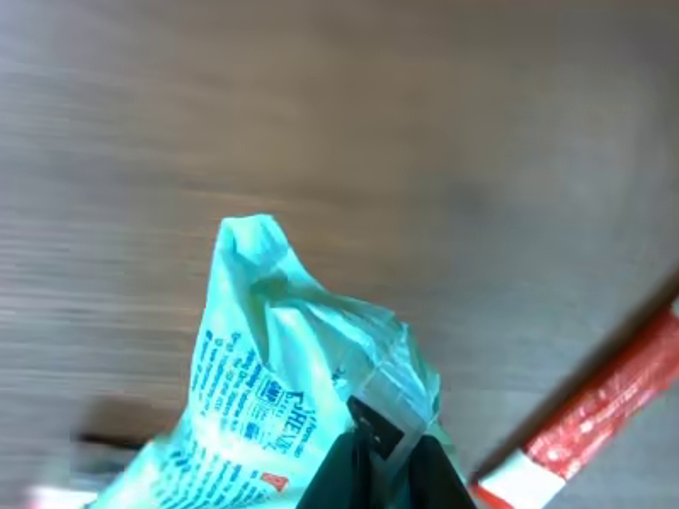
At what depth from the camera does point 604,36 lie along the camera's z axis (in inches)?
6.50

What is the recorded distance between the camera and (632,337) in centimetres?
21.1

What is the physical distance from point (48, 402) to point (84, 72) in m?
0.117

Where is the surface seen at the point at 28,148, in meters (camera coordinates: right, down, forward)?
(-0.091, -0.031, 0.170)

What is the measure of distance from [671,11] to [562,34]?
0.118 ft

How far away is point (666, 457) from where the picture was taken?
0.240 m

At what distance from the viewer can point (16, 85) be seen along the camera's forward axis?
16.3 centimetres

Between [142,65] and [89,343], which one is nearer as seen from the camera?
[142,65]

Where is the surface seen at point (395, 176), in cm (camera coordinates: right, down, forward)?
(1.9, -2.5, 18.0)

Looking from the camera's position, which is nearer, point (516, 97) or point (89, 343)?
point (516, 97)

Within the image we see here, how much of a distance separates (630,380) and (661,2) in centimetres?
13.9

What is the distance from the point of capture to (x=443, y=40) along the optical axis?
164mm

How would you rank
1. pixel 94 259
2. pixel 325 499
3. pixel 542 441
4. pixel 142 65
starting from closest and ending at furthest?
pixel 325 499 < pixel 142 65 < pixel 94 259 < pixel 542 441

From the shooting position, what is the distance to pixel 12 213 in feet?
0.582

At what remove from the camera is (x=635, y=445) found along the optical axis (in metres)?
0.235

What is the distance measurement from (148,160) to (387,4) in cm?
8.5

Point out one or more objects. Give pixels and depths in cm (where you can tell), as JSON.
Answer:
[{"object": "red stick", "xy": [635, 363], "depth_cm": 20.9}, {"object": "pale packet", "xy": [269, 399]}]

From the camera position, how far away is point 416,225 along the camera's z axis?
0.187m
